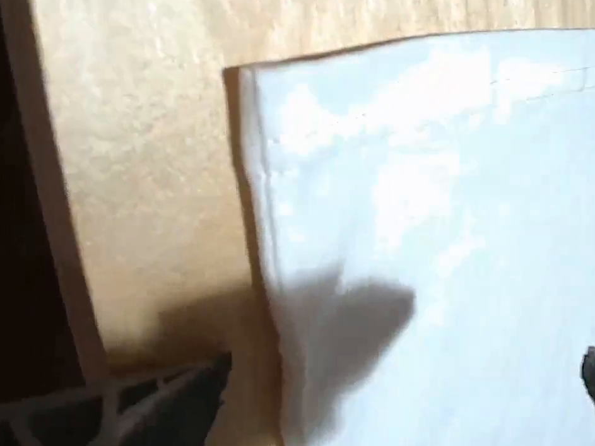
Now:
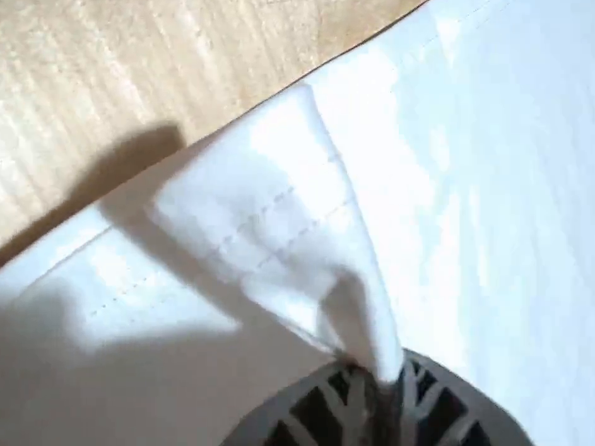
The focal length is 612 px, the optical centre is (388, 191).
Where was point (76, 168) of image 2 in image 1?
out of view
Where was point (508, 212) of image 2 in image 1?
out of view
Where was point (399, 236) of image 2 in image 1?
out of view
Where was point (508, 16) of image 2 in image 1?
out of view
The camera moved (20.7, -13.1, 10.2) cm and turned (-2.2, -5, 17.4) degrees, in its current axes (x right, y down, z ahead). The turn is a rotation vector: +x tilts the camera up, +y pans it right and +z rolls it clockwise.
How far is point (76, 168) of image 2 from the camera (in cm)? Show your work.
In image 1: out of view, so can't triangulate
Depth ≈ 15.2 cm
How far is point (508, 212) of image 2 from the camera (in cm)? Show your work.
In image 1: out of view, so can't triangulate
Depth ≈ 26.7 cm
